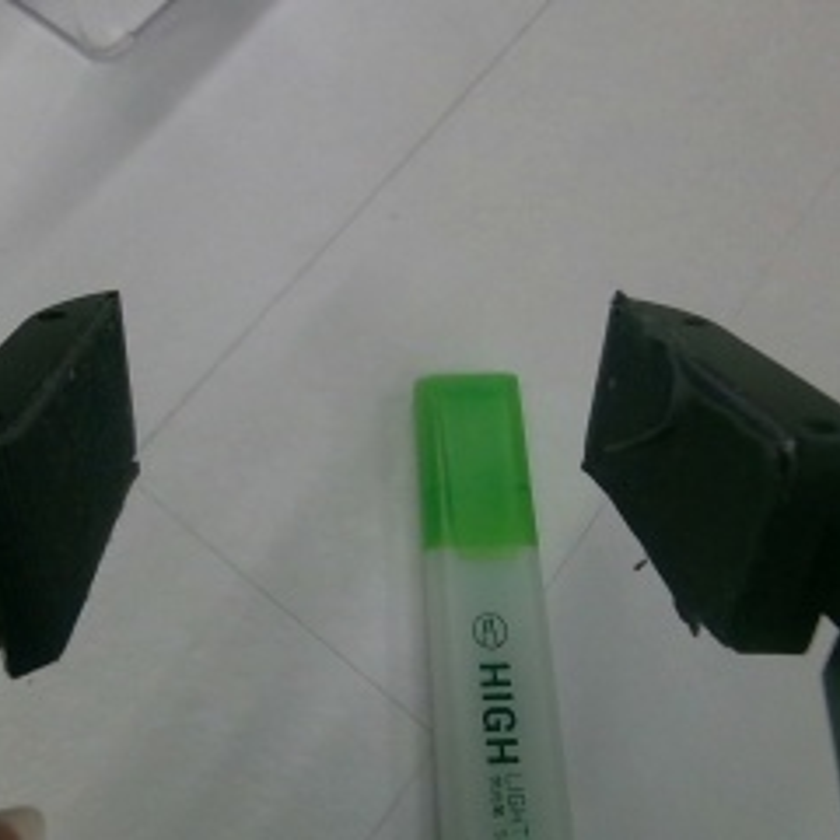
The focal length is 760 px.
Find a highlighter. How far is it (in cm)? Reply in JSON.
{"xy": [481, 593], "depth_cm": 15.6}
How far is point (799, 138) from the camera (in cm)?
20.4
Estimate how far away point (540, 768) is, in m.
0.14
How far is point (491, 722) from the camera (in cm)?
14.8
